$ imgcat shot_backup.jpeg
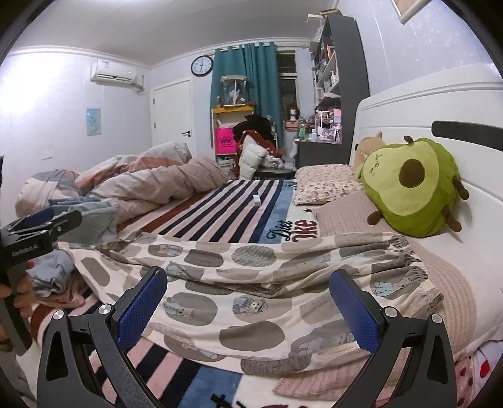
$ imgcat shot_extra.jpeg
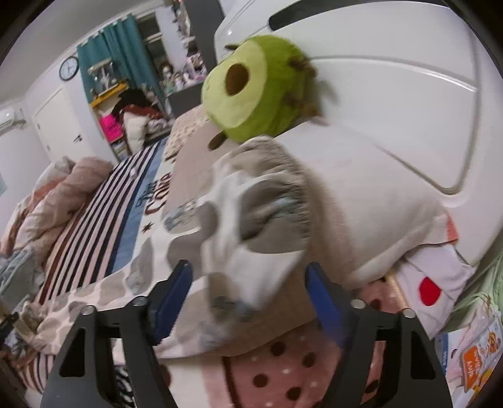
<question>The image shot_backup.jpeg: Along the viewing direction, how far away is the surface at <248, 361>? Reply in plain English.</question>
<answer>23.3 cm.</answer>
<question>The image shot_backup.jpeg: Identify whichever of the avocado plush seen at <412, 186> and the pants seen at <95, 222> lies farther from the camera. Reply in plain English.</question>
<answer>the pants</answer>
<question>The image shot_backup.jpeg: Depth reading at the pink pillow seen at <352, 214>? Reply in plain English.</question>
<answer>Maybe 52.5 cm.</answer>
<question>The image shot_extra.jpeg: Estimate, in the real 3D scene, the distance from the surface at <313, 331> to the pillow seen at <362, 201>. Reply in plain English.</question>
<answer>Estimated: 15.3 cm.</answer>
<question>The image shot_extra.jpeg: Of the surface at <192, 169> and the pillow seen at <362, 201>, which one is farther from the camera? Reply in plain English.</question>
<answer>Farther: the surface at <192, 169></answer>
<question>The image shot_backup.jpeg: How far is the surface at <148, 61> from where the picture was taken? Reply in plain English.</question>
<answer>241.2 cm.</answer>
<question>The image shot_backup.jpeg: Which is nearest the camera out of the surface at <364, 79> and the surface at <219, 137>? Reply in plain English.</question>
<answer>Should be the surface at <364, 79>.</answer>
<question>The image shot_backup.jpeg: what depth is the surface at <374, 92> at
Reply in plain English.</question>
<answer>Depth: 99.0 cm.</answer>
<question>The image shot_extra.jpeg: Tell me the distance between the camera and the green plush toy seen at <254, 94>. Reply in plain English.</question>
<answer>The green plush toy seen at <254, 94> sits about 34.6 cm away.</answer>
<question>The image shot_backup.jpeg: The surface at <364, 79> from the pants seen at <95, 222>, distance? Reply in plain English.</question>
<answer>They're about 187.7 cm apart.</answer>
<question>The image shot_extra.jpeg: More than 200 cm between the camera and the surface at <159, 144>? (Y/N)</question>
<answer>N</answer>
